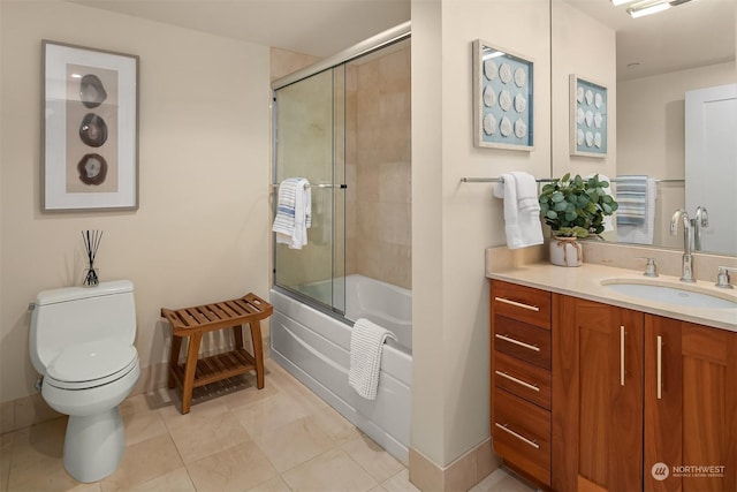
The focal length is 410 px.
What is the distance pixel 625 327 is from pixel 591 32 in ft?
4.93

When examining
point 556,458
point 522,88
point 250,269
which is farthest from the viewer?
point 250,269

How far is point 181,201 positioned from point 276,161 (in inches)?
29.8

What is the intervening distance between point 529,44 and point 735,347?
1.54 meters

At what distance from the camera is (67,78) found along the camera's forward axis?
2307 millimetres

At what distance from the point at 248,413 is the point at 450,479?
4.18ft

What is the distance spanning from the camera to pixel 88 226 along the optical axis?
245 centimetres

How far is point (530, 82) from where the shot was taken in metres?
2.01

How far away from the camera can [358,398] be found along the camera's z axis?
2273mm

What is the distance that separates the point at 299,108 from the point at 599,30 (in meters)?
1.88

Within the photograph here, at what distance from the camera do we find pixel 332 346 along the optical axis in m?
2.50

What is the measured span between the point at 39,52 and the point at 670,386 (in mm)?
3252

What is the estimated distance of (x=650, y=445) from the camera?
1.39 meters

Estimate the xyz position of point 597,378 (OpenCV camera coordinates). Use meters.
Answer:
(0.84, 0.48, 1.52)

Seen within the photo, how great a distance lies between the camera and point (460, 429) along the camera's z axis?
1.82m

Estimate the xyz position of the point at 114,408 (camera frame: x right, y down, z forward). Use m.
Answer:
(-1.28, 0.82, 2.08)

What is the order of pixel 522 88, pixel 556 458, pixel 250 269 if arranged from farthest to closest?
pixel 250 269, pixel 522 88, pixel 556 458

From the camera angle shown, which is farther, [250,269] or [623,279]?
[250,269]

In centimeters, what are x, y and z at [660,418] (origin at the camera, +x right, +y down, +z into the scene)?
(95, 57, 136)

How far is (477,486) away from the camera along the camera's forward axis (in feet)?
6.14

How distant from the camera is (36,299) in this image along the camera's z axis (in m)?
2.28

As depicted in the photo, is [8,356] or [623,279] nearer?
[623,279]
